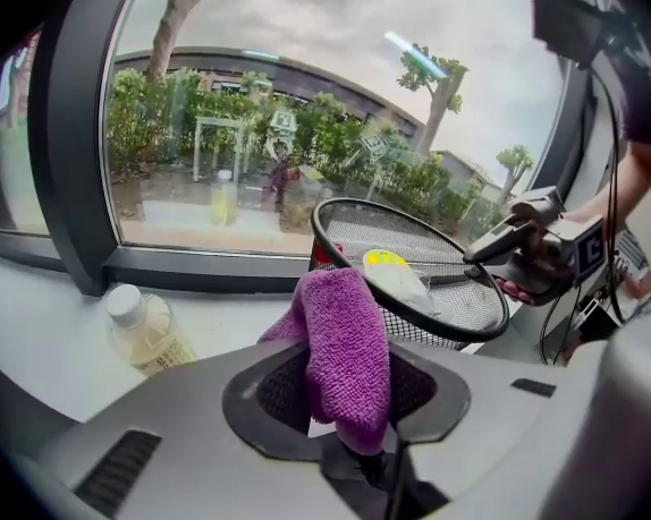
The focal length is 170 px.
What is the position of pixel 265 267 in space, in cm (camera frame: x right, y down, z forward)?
(-12.5, 1.7, 35.2)

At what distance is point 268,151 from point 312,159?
0.314 ft

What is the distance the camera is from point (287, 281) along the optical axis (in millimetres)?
358

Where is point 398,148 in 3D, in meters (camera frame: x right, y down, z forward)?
(0.178, -0.278, 0.356)

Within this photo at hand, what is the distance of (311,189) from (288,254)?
0.163 meters

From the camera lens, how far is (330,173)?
1.215 feet

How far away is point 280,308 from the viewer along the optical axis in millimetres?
339

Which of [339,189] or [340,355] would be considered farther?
[339,189]

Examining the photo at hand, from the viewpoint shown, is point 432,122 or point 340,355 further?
point 432,122

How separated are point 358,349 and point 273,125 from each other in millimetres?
393

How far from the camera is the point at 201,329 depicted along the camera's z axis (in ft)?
0.854

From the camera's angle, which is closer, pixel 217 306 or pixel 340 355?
pixel 340 355

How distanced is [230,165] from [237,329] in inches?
12.71

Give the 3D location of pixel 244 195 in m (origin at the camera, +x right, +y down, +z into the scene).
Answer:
(-0.183, -0.143, 0.354)

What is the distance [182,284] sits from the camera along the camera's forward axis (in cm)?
29.2

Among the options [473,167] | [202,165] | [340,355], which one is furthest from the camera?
[473,167]

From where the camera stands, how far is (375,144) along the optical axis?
1.123 feet

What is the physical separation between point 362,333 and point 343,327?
0.010 meters

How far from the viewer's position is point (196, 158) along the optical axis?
10.96 inches

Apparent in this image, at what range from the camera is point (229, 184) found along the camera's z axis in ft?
1.086

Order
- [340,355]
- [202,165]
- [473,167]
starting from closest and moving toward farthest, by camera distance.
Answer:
[340,355] → [202,165] → [473,167]

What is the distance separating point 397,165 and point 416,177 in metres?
0.076

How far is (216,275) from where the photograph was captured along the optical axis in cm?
30.3
